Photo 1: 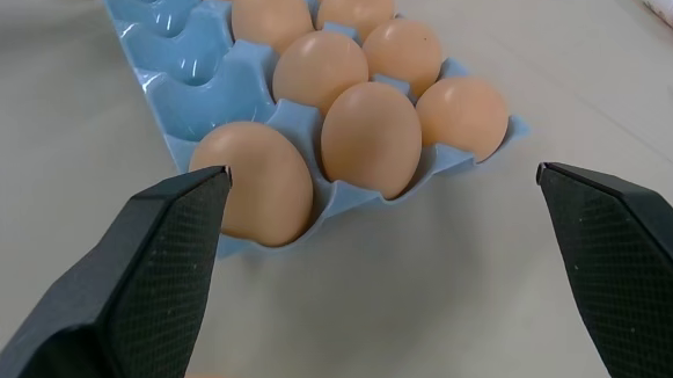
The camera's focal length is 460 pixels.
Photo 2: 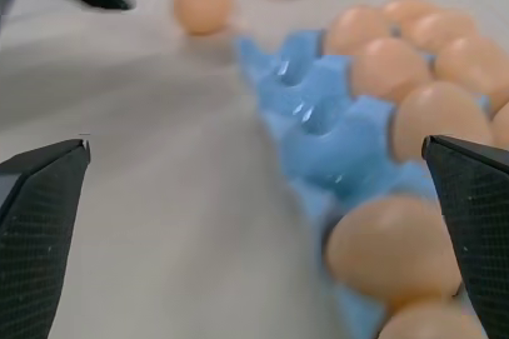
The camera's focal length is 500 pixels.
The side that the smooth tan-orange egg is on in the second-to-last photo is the right.
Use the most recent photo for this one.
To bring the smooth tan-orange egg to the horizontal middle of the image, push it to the left.
